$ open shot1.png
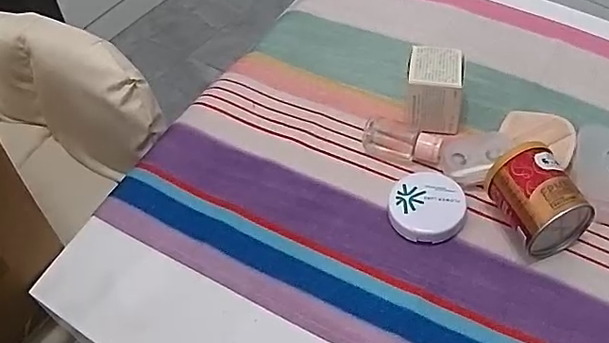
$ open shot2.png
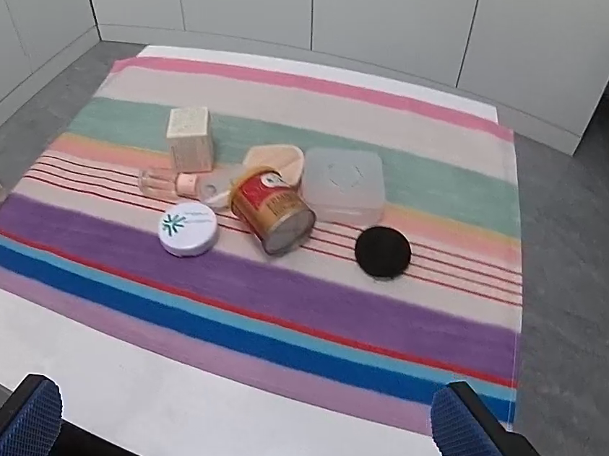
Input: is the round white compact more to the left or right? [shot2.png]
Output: Left.
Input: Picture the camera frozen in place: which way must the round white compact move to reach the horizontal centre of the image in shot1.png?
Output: Left.
